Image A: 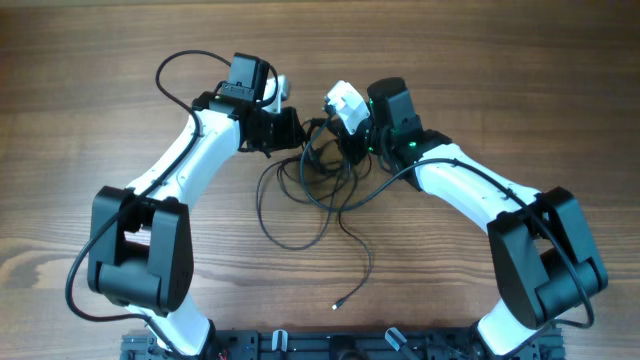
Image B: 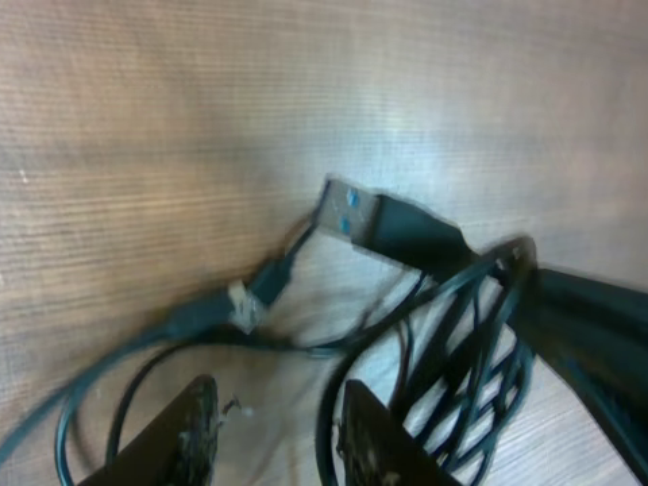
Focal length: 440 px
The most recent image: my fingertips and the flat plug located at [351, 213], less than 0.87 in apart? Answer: no
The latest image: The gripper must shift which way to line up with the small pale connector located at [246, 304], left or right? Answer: left
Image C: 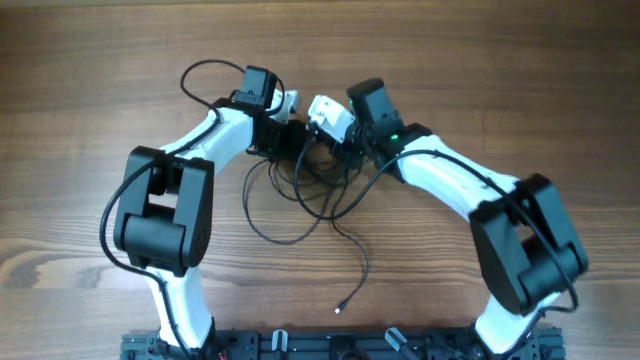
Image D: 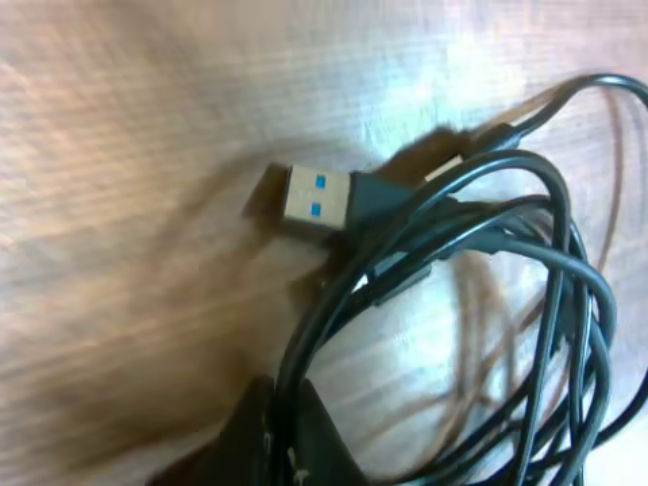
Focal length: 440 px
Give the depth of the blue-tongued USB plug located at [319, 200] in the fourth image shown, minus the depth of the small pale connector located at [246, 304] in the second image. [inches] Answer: -3.5 in
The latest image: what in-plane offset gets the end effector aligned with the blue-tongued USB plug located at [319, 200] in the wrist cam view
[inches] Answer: 0.3 in to the right; 1.6 in up
